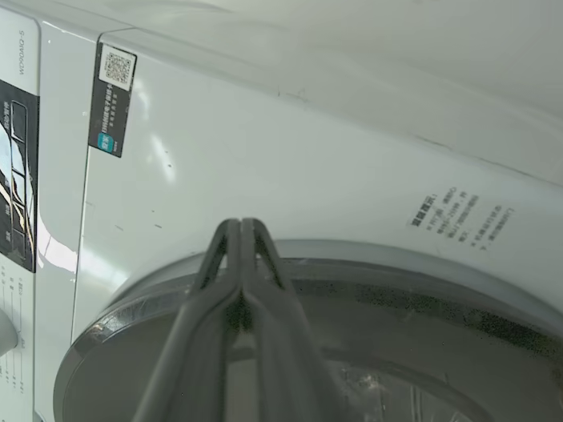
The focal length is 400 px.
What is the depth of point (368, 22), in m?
0.710
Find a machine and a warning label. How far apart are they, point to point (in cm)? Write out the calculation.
Machine: at (517, 262), depth ≈ 22.7 cm
Warning label: at (453, 215), depth ≈ 22.3 cm
Offset across the image ≈ 4.9 cm
Depth offset = 22.7 - 22.3 = 0.4 cm
Total distance = √(offset across the image² + depth offset²) = √(4.9² + 0.4²) = 4.9 cm
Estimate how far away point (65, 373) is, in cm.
31.3
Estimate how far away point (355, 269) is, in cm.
22.0
